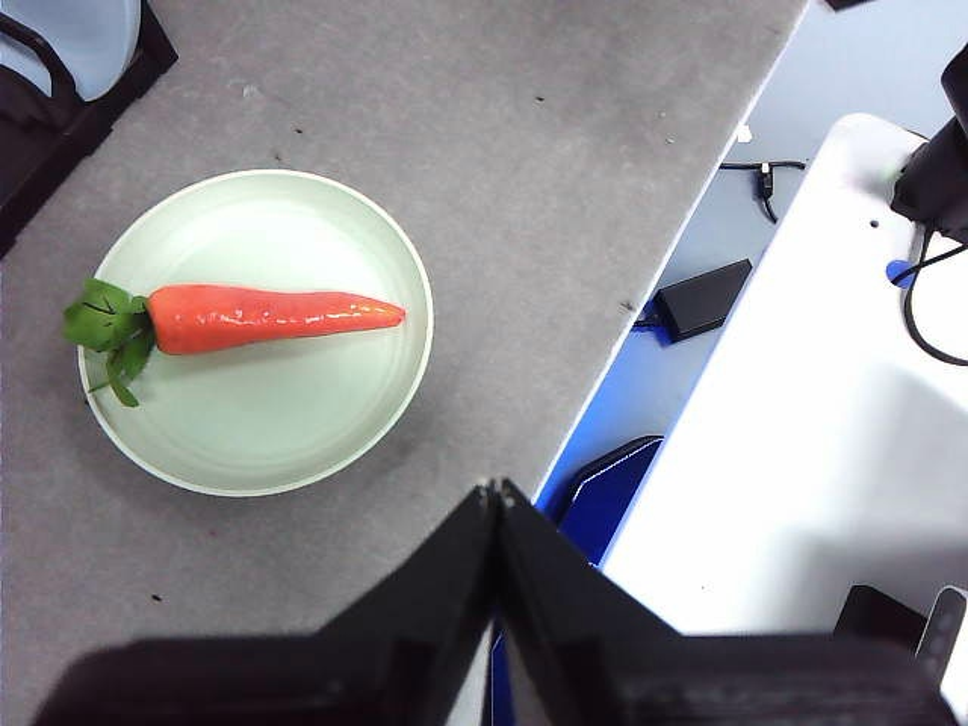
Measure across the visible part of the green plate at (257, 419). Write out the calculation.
Real size ≈ 19.8 cm
Edge pixels: (251, 495), (272, 169)
Apparent size = sqrt((272 - 251)^2 + (495 - 169)^2) = 327 px
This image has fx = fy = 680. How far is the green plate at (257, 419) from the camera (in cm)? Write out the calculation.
Distance from the camera = focal length * real size / apparent size = 680 * 19.8 / 327 = 41.2 cm
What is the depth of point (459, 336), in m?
0.42
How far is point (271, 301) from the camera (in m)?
0.40
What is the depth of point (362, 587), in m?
0.38
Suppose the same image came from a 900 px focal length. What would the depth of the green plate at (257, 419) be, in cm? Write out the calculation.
Distance from the camera = focal length * real size / apparent size = 900 * 19.8 / 327 = 54.5 cm
